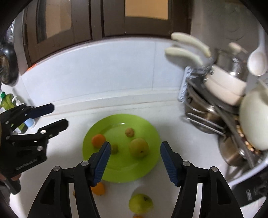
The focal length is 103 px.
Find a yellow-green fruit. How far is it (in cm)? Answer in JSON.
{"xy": [138, 147], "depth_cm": 23.0}
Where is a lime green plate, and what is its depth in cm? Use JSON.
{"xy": [147, 127], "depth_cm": 30.8}
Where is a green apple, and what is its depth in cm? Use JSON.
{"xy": [140, 203], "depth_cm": 14.1}
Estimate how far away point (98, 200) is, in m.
0.169
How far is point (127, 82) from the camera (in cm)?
36.1
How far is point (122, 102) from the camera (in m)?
0.404
